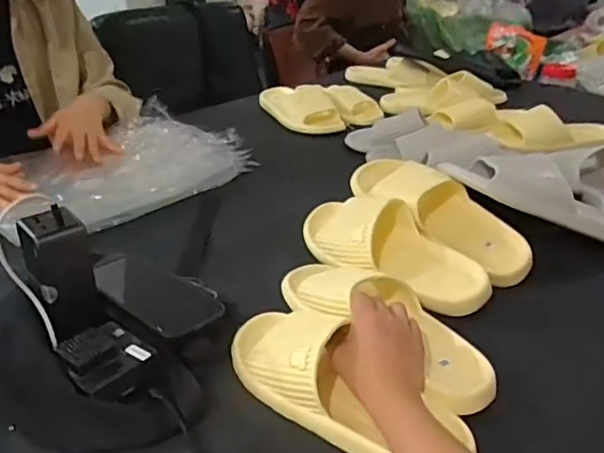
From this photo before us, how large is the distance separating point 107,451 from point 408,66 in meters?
1.254

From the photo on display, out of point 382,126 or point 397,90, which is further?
point 397,90

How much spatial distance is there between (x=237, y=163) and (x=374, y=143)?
262mm

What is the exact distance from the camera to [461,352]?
55.6 centimetres

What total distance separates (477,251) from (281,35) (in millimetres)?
1659

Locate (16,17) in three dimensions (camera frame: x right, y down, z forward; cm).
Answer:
(-55.7, -40.9, 110.4)

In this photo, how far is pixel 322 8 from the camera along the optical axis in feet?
6.779

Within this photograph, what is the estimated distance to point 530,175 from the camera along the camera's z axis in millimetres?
738

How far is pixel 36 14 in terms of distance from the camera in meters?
1.130

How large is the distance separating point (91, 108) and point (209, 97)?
0.775 m

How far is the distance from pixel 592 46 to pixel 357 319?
2.172m

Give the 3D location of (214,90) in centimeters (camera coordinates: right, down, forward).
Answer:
(-28.2, -43.8, 182.4)

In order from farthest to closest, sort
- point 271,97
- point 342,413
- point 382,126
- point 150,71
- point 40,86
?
1. point 150,71
2. point 271,97
3. point 40,86
4. point 382,126
5. point 342,413

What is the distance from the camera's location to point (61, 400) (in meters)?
0.484

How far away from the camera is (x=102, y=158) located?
1.019 metres

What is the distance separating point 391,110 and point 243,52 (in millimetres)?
732

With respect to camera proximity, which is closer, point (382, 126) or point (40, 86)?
point (382, 126)

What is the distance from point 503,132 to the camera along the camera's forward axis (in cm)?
110.2

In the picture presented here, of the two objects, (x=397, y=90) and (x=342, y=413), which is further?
(x=397, y=90)

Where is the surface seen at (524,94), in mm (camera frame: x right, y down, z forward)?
(635, -376, 1612)

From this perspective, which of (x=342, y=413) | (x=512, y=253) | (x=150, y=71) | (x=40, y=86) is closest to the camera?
(x=342, y=413)

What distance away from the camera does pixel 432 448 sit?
1.261 ft

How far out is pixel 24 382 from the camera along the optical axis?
0.504 meters
